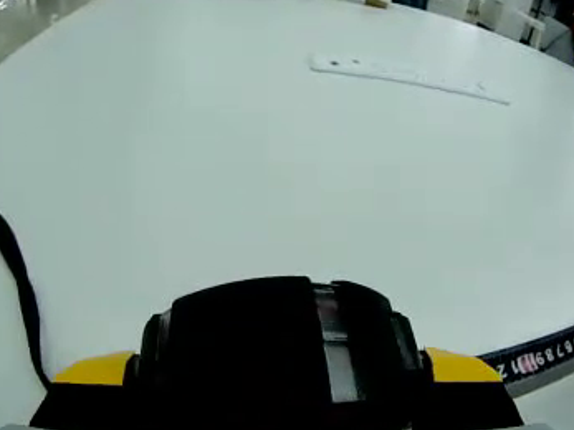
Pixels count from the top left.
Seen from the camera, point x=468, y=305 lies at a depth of 0.186 metres.
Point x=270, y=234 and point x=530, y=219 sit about 0.223 metres from each other.
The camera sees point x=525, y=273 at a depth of 0.206 metres.
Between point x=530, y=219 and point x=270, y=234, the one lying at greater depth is point x=530, y=219.
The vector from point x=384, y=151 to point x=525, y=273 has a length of 0.153 metres.
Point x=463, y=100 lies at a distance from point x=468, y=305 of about 0.322 metres.
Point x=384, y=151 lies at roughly 0.286 metres from the camera.
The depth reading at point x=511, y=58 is 0.677 metres.
